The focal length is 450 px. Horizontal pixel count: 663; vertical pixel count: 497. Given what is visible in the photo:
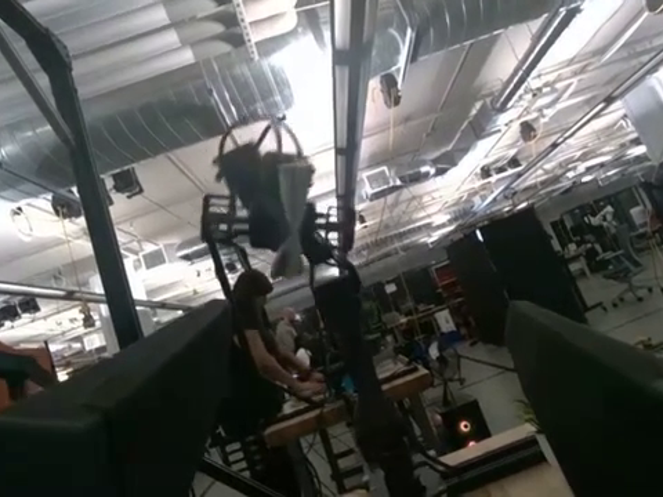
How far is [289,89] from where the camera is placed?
2949mm

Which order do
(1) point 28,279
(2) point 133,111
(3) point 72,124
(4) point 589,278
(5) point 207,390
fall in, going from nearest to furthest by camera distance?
(5) point 207,390, (3) point 72,124, (2) point 133,111, (1) point 28,279, (4) point 589,278

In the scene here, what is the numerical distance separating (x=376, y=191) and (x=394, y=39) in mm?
2811

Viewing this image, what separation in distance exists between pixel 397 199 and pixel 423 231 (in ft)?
1.70

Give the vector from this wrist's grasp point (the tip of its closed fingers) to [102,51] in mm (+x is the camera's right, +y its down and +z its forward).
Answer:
(-1223, -1063, 2252)

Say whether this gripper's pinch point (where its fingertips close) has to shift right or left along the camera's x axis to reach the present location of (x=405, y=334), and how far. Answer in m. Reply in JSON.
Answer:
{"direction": "right", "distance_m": 0.840}

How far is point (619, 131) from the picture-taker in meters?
5.31

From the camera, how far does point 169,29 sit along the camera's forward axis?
235.6 centimetres

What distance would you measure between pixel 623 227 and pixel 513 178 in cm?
134.9

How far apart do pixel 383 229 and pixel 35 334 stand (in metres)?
4.08

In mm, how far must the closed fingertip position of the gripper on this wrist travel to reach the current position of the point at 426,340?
5233

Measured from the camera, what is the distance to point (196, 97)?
9.184ft

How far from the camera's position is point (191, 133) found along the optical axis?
302.4 cm

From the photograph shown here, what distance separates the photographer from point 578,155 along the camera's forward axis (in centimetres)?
550.0

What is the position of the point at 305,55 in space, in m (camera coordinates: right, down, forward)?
(-0.157, -1.193, 2.757)

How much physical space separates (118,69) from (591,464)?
289.1 cm

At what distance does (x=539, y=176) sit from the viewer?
5.60 meters

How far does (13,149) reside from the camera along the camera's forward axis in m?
2.60

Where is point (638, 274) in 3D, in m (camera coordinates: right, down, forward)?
(3.446, 0.286, 4.938)

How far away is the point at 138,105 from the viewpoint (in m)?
2.73

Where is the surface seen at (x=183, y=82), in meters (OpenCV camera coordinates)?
(-0.893, -1.003, 2.687)

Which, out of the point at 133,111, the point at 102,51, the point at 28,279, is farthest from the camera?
the point at 28,279

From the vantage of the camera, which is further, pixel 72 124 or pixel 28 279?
pixel 28 279

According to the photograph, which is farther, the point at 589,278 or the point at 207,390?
the point at 589,278

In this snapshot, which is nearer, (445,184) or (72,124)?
(72,124)

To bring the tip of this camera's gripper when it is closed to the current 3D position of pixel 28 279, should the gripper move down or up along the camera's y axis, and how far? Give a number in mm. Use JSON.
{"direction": "down", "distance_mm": 289}

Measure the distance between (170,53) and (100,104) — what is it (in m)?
0.55
